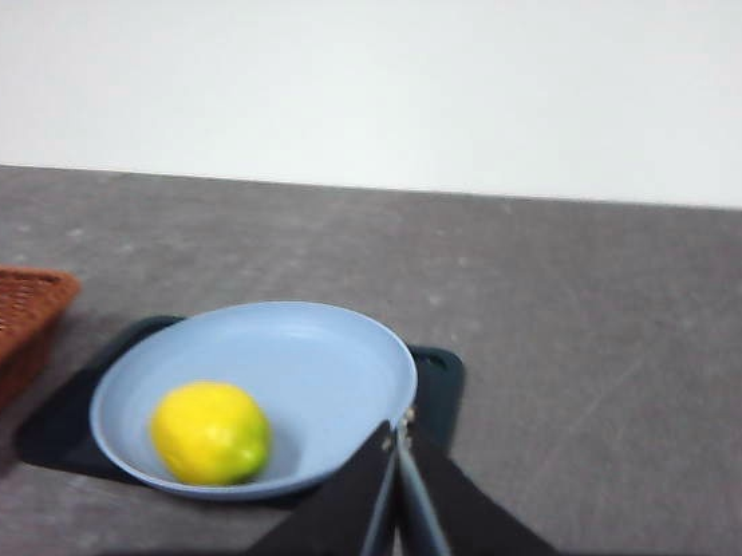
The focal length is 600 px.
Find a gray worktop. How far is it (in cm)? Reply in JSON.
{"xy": [630, 363], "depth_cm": 44.7}
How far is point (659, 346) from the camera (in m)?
0.465
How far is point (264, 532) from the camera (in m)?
0.322
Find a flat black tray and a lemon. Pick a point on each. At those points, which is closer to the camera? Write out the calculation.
Flat black tray: at (439, 382), depth ≈ 42.3 cm
Lemon: at (209, 432), depth ≈ 30.6 cm
Comparison: 30.6 < 42.3
Closer: lemon
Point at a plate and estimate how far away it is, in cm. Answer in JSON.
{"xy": [319, 363], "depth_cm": 43.0}
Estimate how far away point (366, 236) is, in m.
0.647
